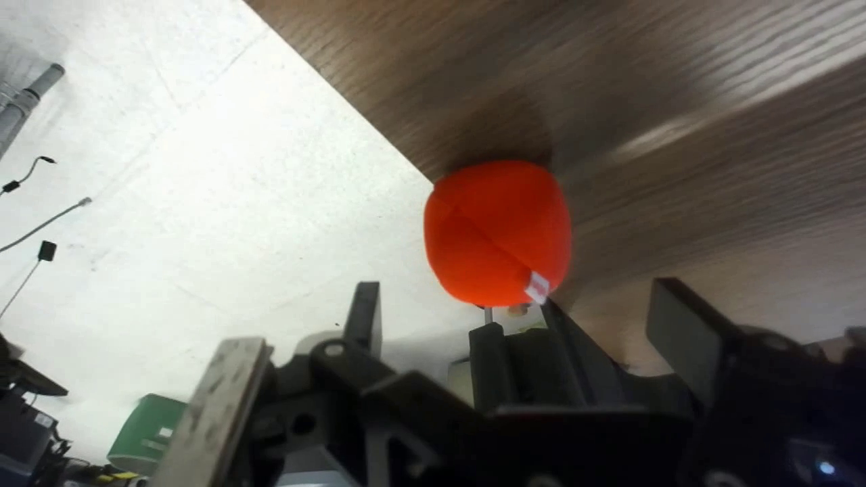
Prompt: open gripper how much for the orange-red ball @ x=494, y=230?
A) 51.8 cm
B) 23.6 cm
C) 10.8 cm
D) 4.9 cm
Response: D) 4.9 cm

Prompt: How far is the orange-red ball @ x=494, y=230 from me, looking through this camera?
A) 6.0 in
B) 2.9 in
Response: A) 6.0 in

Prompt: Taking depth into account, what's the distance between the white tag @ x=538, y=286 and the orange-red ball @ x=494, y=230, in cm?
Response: 2.3 cm

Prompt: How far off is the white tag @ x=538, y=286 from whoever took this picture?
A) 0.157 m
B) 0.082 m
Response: A) 0.157 m

